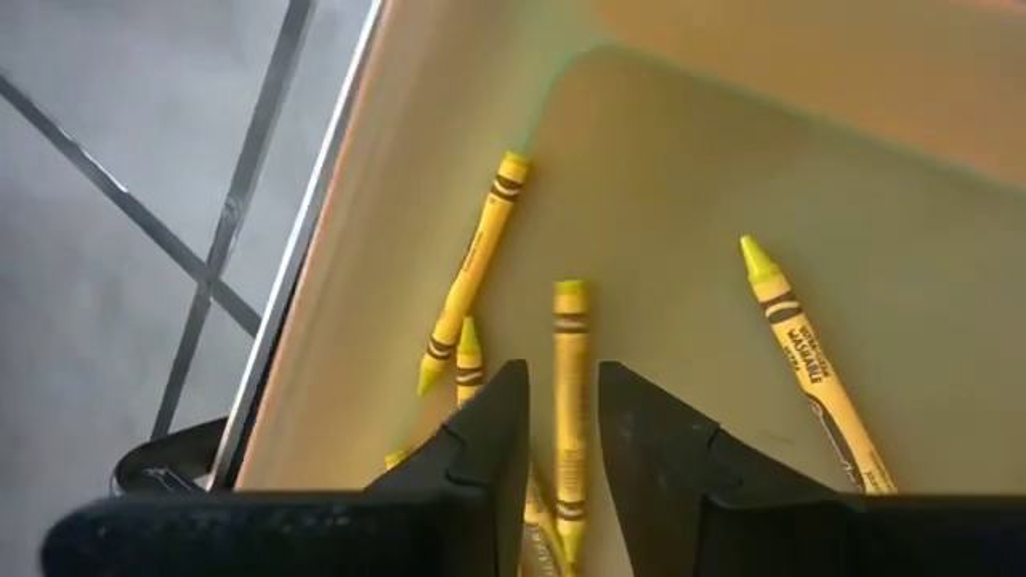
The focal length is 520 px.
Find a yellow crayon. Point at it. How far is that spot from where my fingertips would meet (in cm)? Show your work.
Where the fingertips would meet: pixel (565, 384), depth ≈ 11.0 cm
Yellow crayon: pixel (510, 175), depth ≈ 16.4 cm
Ahead = object depth - fingertip depth = 16.4 - 11.0 = 5.4 cm
Right of the fingertips ≈ -1.2 cm
Down from the fingertips ≈ -5.6 cm
Distance = √(ahead² + right² + down²) = √(5.4² + (-1.2)² + (-5.6)²) = 7.9 cm
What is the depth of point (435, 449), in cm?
6.8
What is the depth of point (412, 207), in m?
0.184
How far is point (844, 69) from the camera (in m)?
0.130
